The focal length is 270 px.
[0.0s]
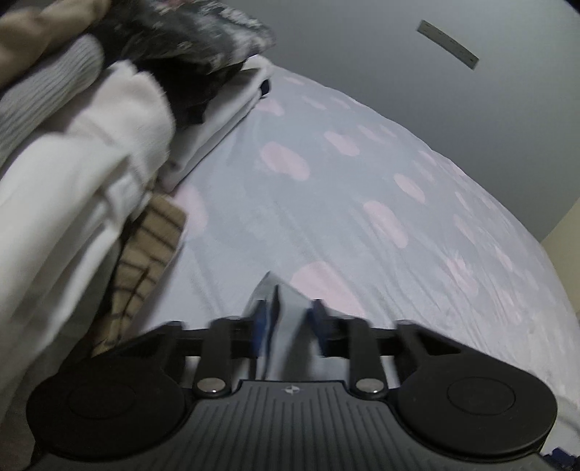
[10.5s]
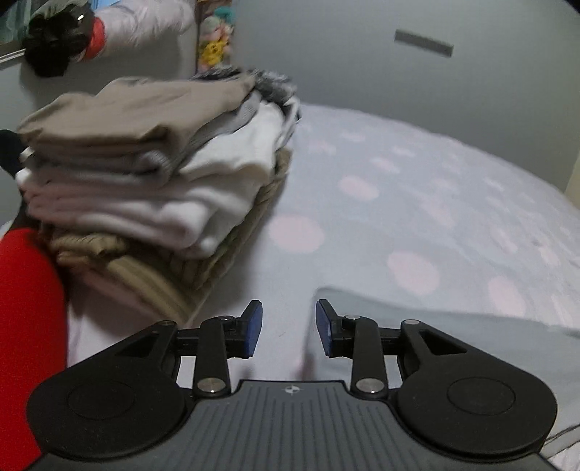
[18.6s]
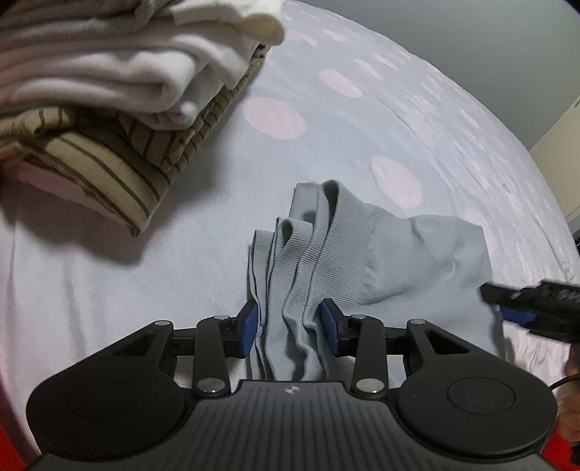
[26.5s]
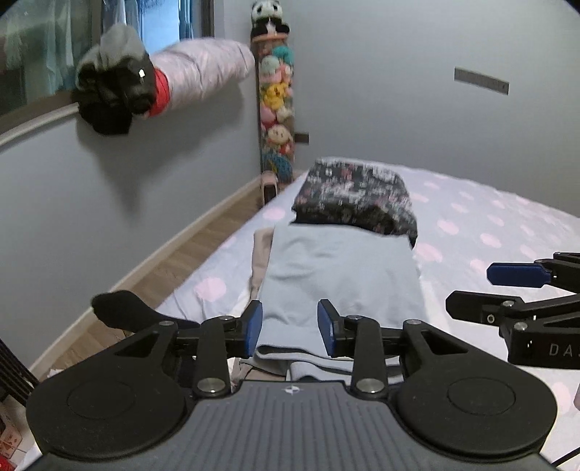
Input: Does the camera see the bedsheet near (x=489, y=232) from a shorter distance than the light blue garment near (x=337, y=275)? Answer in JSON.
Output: {"answer": false}
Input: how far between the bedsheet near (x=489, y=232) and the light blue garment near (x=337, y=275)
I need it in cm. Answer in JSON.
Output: {"answer_cm": 70.8}
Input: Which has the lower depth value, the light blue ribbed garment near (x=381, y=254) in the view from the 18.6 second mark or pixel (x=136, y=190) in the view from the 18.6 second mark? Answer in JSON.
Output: {"answer": "pixel (x=136, y=190) in the view from the 18.6 second mark"}
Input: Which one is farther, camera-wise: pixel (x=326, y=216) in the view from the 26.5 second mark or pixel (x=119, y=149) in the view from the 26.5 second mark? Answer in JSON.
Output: {"answer": "pixel (x=119, y=149) in the view from the 26.5 second mark"}
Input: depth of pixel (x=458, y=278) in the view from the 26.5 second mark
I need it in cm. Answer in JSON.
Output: {"answer_cm": 53.2}
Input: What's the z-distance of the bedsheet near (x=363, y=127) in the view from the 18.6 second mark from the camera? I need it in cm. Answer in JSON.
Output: {"answer_cm": 31.4}
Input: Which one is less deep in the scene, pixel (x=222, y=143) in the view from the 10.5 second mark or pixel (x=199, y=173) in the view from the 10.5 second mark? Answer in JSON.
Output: {"answer": "pixel (x=199, y=173) in the view from the 10.5 second mark"}
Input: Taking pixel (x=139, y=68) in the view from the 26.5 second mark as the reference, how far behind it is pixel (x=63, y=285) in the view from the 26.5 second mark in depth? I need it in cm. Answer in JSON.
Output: {"answer_cm": 15.3}
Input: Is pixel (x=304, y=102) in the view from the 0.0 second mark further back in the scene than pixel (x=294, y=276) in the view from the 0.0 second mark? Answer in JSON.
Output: {"answer": true}
